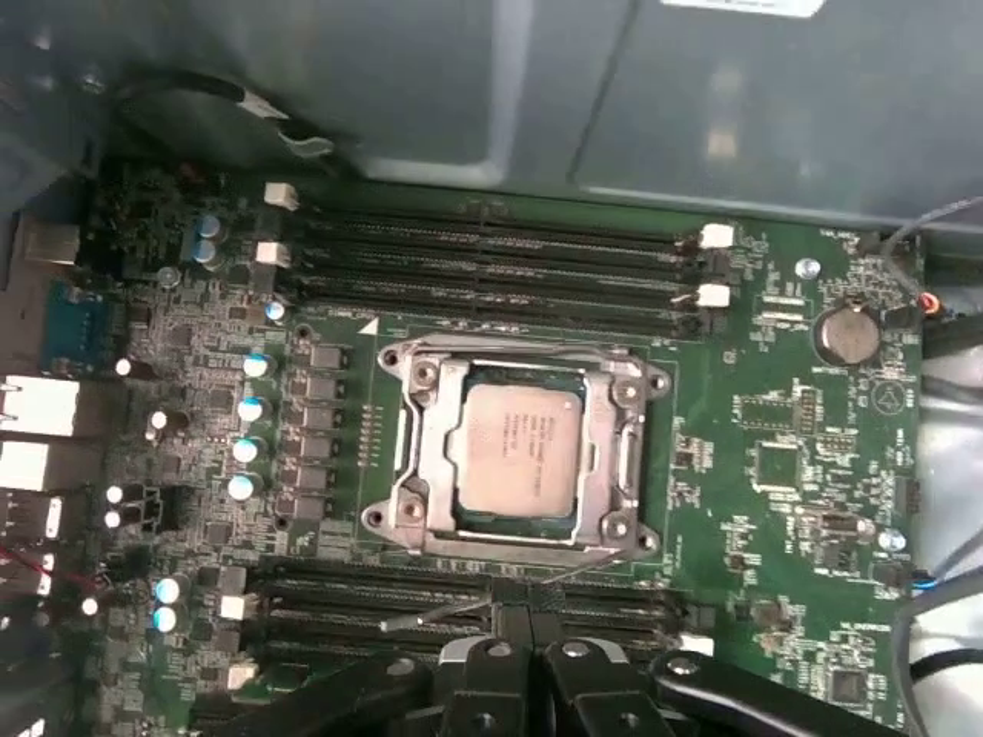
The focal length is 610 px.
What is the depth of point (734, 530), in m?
0.216
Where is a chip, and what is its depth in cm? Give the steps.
Position in the image: (519, 446)
Edges: (513, 516), (522, 386)
Span in the image = √((522 - 513)² + (516 - 386)²) = 130 px
Actual span ≈ 4.4 cm
Depth = focal length × actual span / span in the image = 610 × 4.4 / 130 = 20.6 cm
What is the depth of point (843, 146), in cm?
17.2
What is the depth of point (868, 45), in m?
0.128
